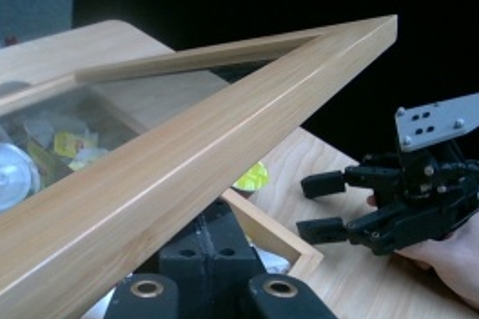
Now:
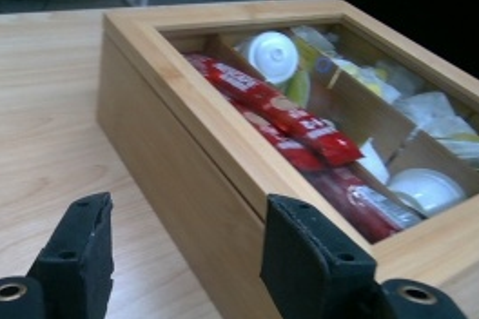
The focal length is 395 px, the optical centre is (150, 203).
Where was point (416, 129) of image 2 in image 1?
hidden
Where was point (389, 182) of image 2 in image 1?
hidden
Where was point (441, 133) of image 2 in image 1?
hidden
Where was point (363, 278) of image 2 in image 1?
on the gripper
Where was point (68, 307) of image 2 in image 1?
on the gripper
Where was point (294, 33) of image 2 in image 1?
[26, 131]
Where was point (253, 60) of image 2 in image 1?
out of view
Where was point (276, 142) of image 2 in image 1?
out of view
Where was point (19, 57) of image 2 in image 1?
out of view
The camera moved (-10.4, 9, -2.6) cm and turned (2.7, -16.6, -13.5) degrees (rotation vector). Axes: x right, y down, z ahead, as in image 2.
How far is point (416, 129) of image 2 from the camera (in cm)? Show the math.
In image 1: hidden, so can't triangulate
Depth by eye ≈ 24.9 cm
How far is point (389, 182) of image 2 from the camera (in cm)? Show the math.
In image 1: hidden, so can't triangulate
Depth by eye ≈ 25.6 cm
